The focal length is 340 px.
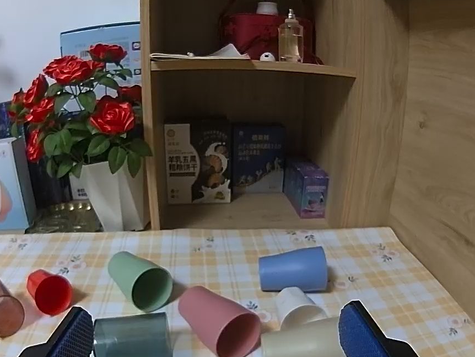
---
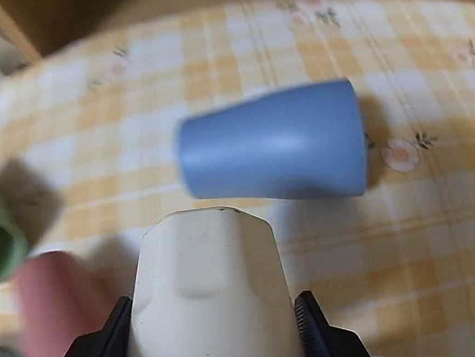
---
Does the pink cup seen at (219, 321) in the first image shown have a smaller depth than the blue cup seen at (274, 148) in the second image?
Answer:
nope
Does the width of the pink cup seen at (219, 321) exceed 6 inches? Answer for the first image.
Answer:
nope
